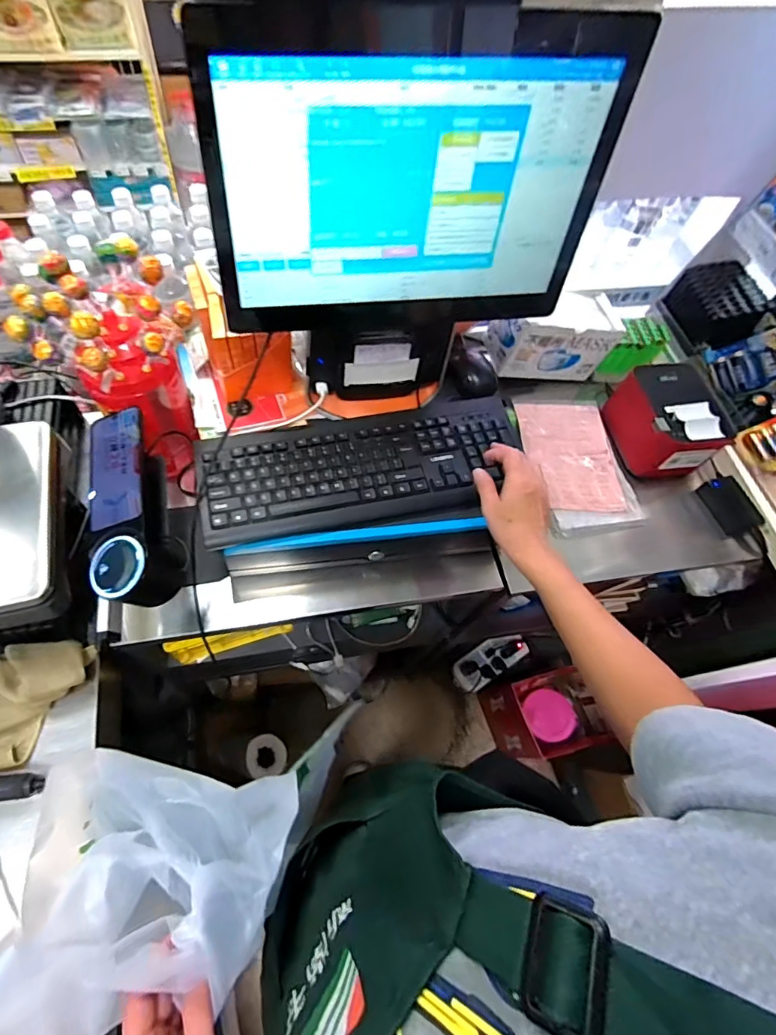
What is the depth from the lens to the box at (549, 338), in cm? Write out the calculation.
Edge pixels: (486, 333), (624, 333)
Real span across the view: about 24.4 cm
Apparent span = 624 - 486 = 138 px
Focal length: about 480 px
Depth = focal length * real span / apparent span = 480 * 24.4 / 138 = 84.9 cm
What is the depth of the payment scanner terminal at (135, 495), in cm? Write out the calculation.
Edge pixels: (130, 408), (141, 606)
Real span across the view: about 24.4 cm
Apparent span = sqrt((141 - 130)^2 + (606 - 408)^2) = 198 px
Depth = focal length * real span / apparent span = 480 * 24.4 / 198 = 59.2 cm
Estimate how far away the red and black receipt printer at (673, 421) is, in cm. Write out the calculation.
Edge pixels: (637, 367), (690, 473)
Real span across the view: about 19.6 cm
Apparent span = sqrt((690 - 637)^2 + (473 - 367)^2) = 119 px
Depth = focal length * real span / apparent span = 480 * 19.6 / 119 = 79.1 cm
